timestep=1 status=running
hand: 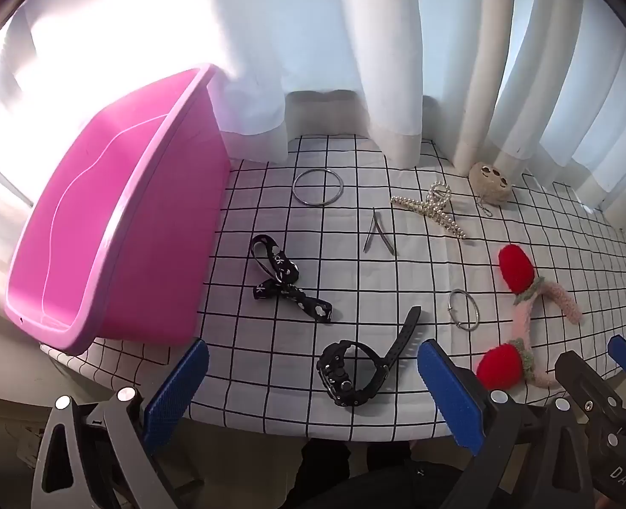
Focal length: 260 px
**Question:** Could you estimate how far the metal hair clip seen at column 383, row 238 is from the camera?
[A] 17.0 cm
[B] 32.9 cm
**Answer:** B

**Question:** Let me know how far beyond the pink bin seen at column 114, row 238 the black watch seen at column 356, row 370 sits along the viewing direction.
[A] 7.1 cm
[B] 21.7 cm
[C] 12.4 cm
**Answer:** C

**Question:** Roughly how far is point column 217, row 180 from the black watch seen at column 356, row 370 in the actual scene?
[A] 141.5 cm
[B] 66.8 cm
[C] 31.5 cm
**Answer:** C

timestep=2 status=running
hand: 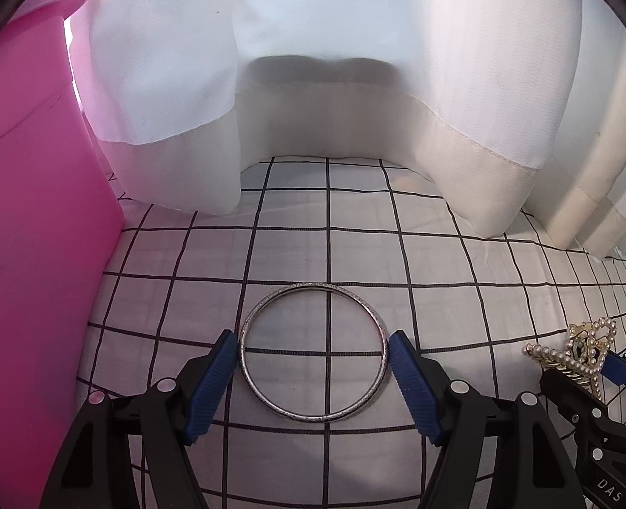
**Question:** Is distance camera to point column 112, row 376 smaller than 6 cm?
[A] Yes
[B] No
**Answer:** B

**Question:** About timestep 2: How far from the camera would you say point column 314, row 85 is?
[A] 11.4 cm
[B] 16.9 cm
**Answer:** B

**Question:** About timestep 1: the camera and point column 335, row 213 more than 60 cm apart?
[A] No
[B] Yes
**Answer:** A

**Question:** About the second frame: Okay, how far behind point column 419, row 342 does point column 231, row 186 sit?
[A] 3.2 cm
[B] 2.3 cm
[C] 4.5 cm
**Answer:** C

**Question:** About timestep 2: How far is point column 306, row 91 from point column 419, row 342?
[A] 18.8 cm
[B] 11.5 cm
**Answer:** A

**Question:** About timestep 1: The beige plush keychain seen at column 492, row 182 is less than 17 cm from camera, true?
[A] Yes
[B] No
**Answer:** B

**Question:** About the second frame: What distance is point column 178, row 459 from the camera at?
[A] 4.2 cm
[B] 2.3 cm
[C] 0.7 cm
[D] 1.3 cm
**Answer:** A

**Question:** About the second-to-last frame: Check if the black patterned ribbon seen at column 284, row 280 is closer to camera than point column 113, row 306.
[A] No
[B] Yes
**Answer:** A

